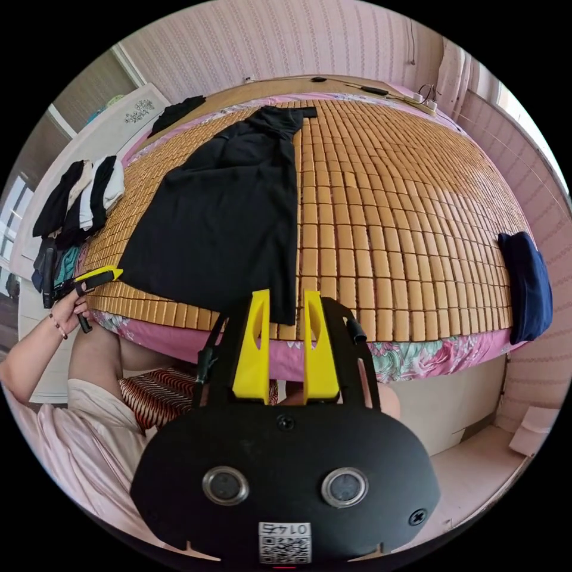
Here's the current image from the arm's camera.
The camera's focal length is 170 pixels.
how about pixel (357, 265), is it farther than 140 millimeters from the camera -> yes
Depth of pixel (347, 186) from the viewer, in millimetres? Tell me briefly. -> 274 millimeters or so.
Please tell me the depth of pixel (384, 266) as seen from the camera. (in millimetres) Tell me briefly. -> Looks like 229 millimeters.
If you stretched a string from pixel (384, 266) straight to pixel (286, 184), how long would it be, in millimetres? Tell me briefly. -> Approximately 234 millimeters.
